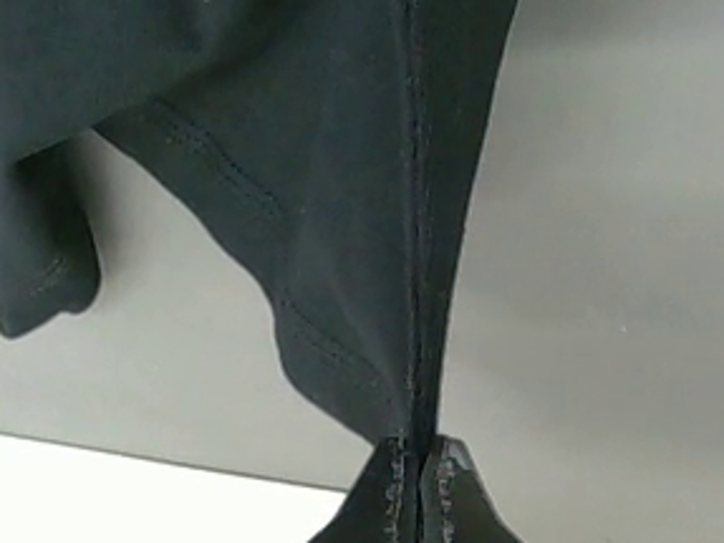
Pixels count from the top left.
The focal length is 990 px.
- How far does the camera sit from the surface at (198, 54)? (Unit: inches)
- Around 8.7 in.
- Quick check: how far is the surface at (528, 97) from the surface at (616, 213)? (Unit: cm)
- The distance is about 3.1 cm.
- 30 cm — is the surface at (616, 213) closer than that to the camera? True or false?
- True.
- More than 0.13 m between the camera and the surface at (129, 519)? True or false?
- True.
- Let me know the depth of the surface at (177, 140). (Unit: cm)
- Estimated at 25.4 cm.
